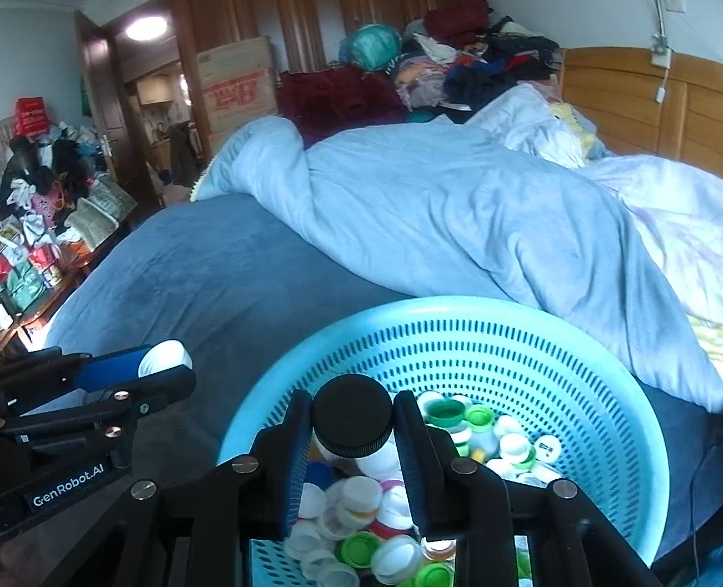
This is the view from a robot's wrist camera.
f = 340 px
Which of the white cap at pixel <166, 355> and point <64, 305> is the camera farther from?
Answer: point <64, 305>
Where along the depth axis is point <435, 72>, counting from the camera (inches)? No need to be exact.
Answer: around 57 in
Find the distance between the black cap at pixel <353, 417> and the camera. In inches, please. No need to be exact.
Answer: around 4 in
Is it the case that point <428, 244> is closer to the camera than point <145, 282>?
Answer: yes
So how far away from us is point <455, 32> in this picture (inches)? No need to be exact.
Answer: around 53 in
